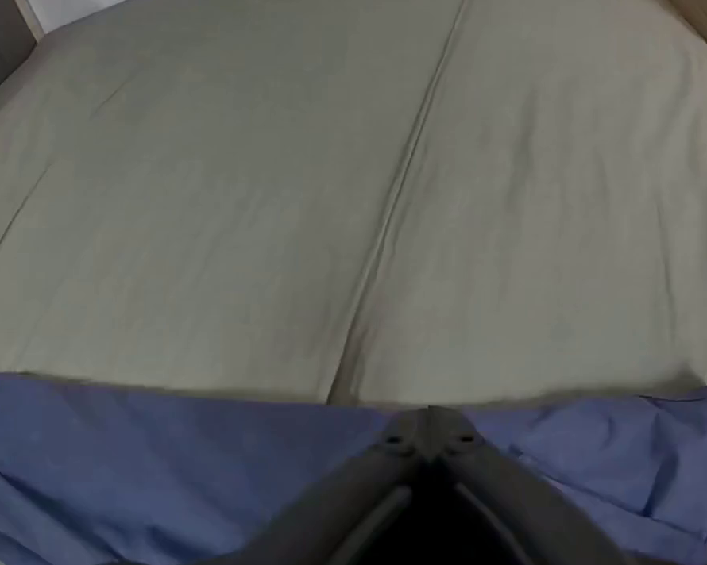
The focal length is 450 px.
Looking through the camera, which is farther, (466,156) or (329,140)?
(329,140)

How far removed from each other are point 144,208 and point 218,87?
7.88 inches

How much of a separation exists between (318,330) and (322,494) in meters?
0.235

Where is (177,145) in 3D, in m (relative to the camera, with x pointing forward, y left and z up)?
(0.469, 0.200, 0.146)

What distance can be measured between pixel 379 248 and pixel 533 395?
15.4 centimetres

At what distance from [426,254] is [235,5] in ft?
2.146

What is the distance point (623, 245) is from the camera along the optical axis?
29.4 cm

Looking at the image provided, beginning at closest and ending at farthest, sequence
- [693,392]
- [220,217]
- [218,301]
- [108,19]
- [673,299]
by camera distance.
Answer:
[693,392]
[673,299]
[218,301]
[220,217]
[108,19]

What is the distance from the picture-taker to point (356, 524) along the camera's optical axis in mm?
68

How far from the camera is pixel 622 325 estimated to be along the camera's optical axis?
0.864 ft

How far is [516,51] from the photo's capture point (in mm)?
449

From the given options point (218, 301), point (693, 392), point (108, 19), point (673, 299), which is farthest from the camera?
point (108, 19)

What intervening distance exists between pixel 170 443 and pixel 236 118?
1.131 feet

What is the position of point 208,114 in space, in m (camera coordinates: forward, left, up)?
(0.490, 0.175, 0.190)

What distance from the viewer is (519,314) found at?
0.285 metres

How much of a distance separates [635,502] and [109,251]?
1.506 ft

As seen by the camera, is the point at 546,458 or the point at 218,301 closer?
the point at 546,458

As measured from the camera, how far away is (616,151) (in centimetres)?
34.2

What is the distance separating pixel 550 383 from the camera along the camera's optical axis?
0.256m

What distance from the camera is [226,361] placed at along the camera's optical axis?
1.024ft

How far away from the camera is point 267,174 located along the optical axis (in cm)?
40.8

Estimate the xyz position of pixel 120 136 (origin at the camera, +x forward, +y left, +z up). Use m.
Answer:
(0.511, 0.302, 0.174)
